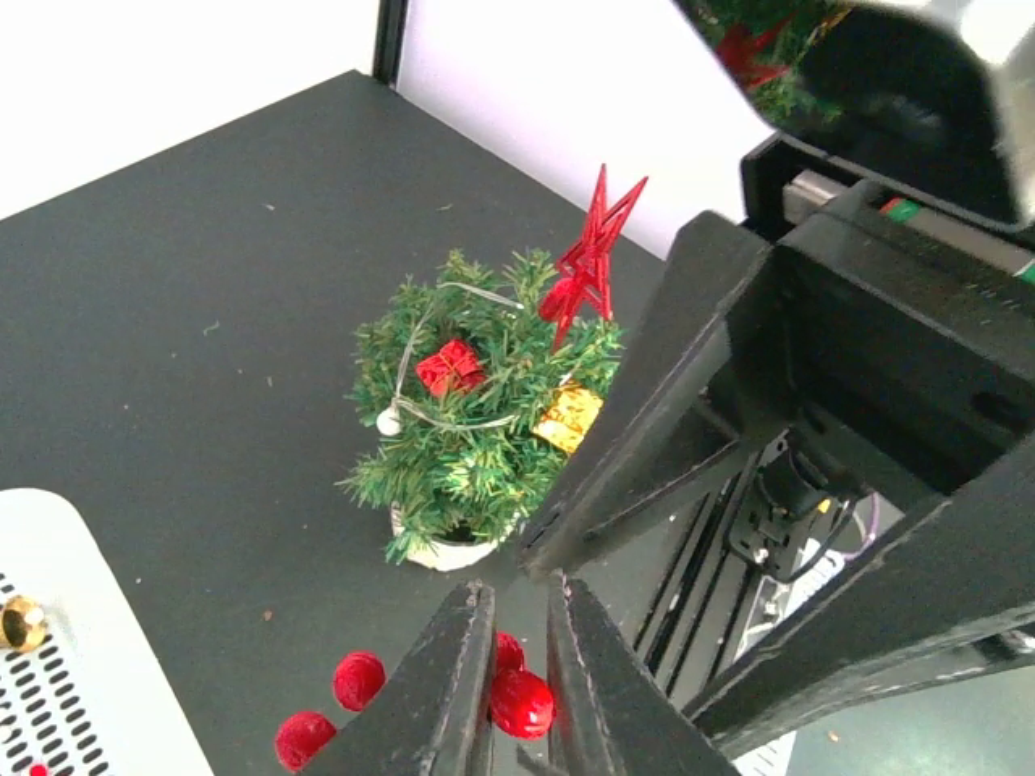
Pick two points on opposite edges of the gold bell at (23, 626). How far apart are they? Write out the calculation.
True span ≈ 3.5 cm
Edges: (23, 597), (23, 652)
Span in pixels = 652 - 597 = 55 px
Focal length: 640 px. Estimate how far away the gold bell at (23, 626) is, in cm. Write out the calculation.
Distance from the camera = focal length * true span / span in pixels = 640 * 3.5 / 55 = 40.7 cm
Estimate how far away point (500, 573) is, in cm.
54.5
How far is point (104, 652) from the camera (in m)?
0.380
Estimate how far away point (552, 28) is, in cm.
81.2
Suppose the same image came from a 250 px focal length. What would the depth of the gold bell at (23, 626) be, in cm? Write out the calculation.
Distance from the camera = focal length * true span / span in pixels = 250 * 3.5 / 55 = 15.9 cm
